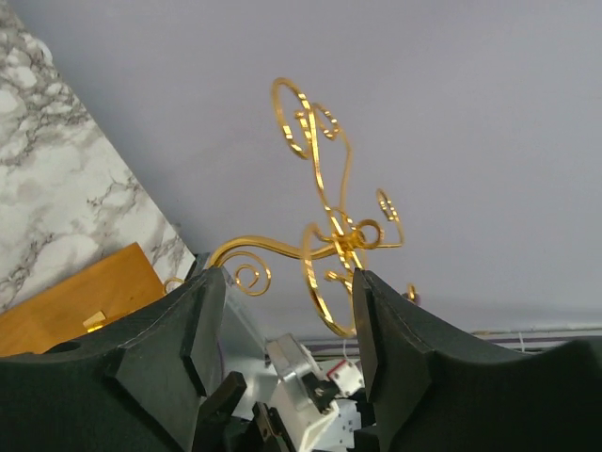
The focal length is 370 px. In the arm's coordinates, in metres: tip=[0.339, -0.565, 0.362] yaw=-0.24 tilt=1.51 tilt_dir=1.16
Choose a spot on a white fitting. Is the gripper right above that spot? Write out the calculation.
White fitting: at (347, 378)
Going straight down, the gripper lands: left of the image
Error right in the image ≈ 0.148 m
Error up in the image ≈ -0.018 m
Image right, in the arm's axes = (cos(yaw), sin(yaw)) = (cos(-0.24), sin(-0.24)) = (0.971, -0.238)
Image up, in the arm's axes = (-sin(yaw), cos(yaw)) = (0.238, 0.971)
Move = error right · image right + error up · image up = 0.148 · (0.971, -0.238) + (-0.018) · (0.238, 0.971) = (0.139, -0.053) m
New position = tip + move = (0.339, -0.565) + (0.139, -0.053) = (0.478, -0.618) m
Length of the move = √(0.139² + (-0.053)²) = 0.149 m
Lined up (within 0.02 m)? 0.149 ≥ 0.02, so no
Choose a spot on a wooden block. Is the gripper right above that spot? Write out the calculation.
Wooden block: at (76, 301)
Going straight down, the gripper lands: left of the image
Error right in the image ≈ 0.143 m
Error up in the image ≈ 0.073 m
Image right, in the arm's axes = (cos(yaw), sin(yaw)) = (cos(-0.24), sin(-0.24)) = (0.971, -0.238)
Image up, in the arm's axes = (-sin(yaw), cos(yaw)) = (0.238, 0.971)
Move = error right · image right + error up · image up = 0.143 · (0.971, -0.238) + 0.073 · (0.238, 0.971) = (0.156, 0.037) m
New position = tip + move = (0.339, -0.565) + (0.156, 0.037) = (0.495, -0.528) m
Length of the move = √(0.156² + 0.037²) = 0.160 m
Lined up (within 0.02 m)? 0.160 ≥ 0.02, so no
